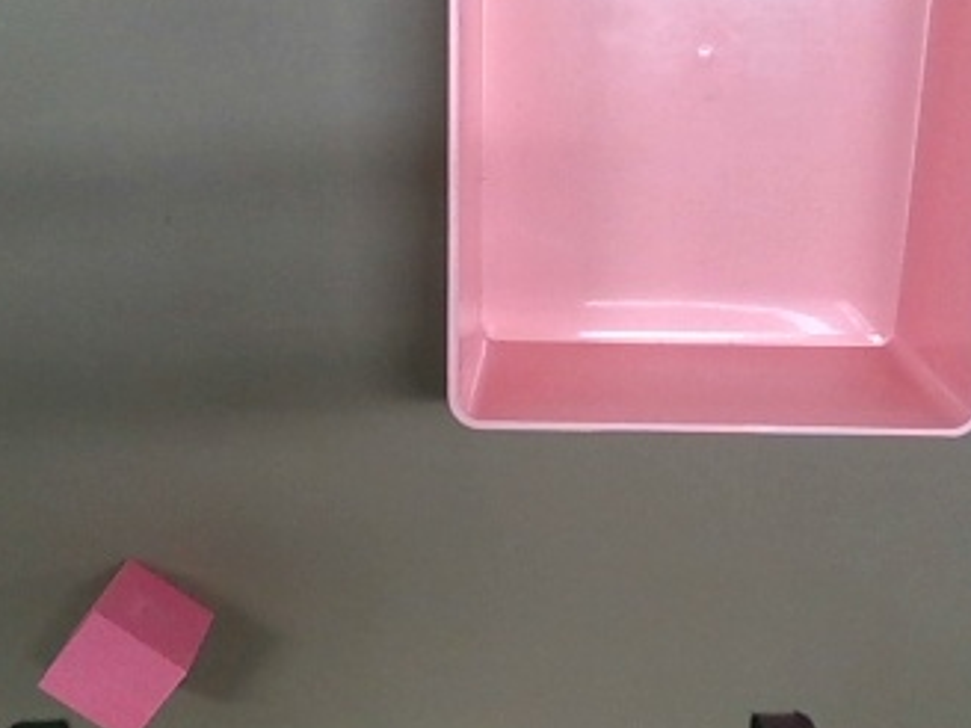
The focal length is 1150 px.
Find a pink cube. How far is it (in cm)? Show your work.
Location: (131, 652)
Endpoints: (86, 716), (173, 589)
Apparent span = √((173 − 86)² + (716 − 589)²) = 154 px
True span ≈ 8.0 cm
Distance = focal length × true span ÷ apparent span = 1150 × 8.0 ÷ 154 = 59.7 cm
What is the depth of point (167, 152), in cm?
58.8
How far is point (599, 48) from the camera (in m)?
0.567
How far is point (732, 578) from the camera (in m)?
0.649
